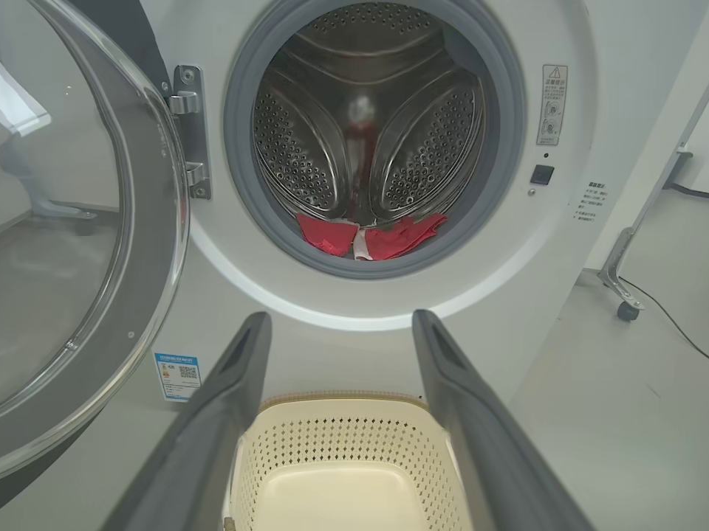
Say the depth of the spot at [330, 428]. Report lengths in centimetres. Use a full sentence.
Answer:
The z-distance from the camera to the spot at [330, 428] is 49.8 cm.
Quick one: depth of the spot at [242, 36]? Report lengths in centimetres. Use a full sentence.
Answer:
The range from the camera to the spot at [242, 36] is 32.2 cm.
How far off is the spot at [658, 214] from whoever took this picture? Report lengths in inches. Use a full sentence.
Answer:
The spot at [658, 214] lies at roughly 77.1 in from the camera.
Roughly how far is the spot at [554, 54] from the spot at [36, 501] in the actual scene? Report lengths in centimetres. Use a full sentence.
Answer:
Measured in 3D, the distance from the spot at [554, 54] to the spot at [36, 501] is 77.3 cm.
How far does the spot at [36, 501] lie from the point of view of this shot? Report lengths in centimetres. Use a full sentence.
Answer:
From where the picture was taken, the spot at [36, 501] is about 42.6 cm away.
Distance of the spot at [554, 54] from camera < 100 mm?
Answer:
no
